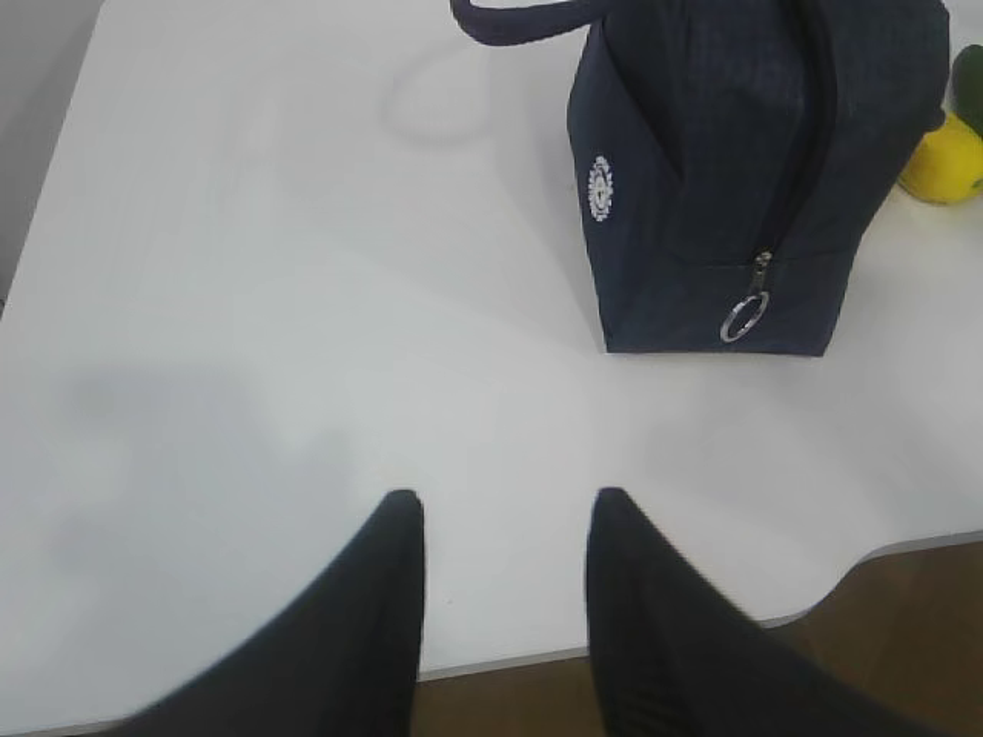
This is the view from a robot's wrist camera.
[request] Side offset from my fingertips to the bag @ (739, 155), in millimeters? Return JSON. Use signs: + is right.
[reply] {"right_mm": 109}
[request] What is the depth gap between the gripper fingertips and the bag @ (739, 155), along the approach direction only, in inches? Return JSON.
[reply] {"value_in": 10.2}
